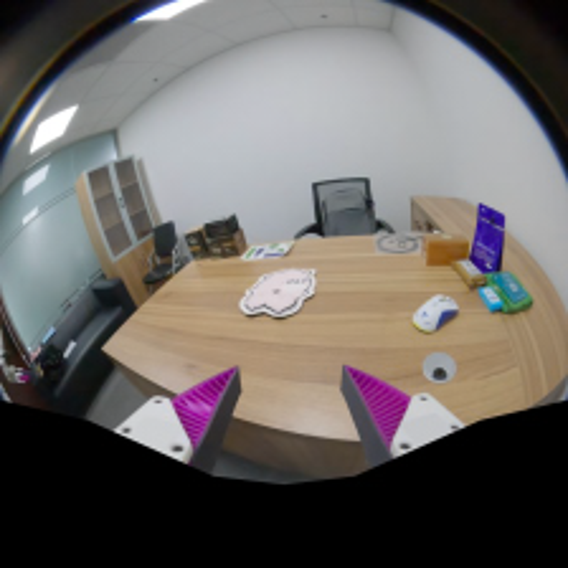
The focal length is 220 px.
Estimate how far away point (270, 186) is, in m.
1.925
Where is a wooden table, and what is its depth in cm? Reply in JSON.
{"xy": [305, 343], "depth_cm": 42.7}
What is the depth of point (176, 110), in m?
1.635
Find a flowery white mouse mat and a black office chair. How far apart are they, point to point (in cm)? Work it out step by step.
Flowery white mouse mat: at (275, 295), depth ≈ 58.8 cm
Black office chair: at (341, 206), depth ≈ 134.3 cm
Offset in the image plane ≈ 65.5 cm
Depth offset = 134.3 - 58.8 = 75.5 cm
Straight-line distance = sqrt(offset in the image plane^2 + depth offset^2) = sqrt(65.5^2 + 75.5^2) = 100.0 cm
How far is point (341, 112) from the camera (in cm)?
136.8
